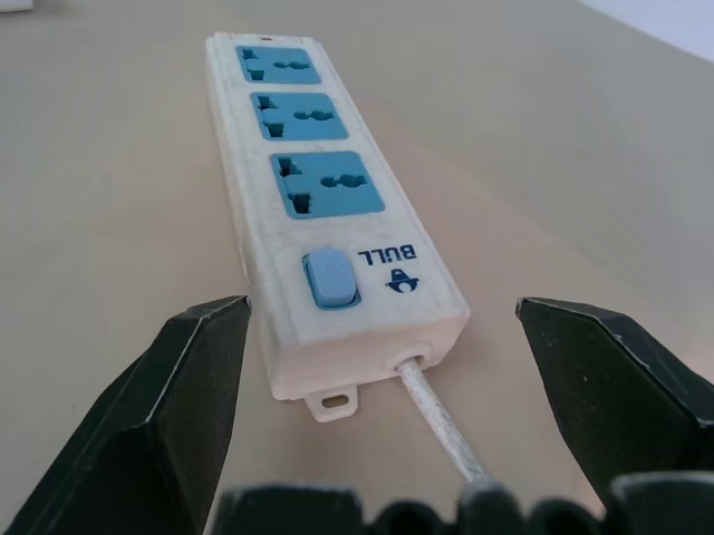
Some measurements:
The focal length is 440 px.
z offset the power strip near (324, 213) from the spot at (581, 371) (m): 0.05
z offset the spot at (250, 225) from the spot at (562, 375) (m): 0.04
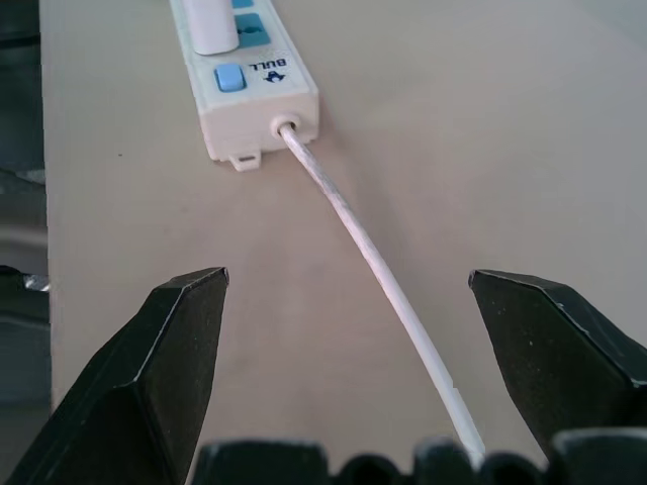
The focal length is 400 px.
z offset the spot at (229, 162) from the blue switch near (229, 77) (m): 0.03
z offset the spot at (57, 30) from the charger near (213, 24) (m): 0.08
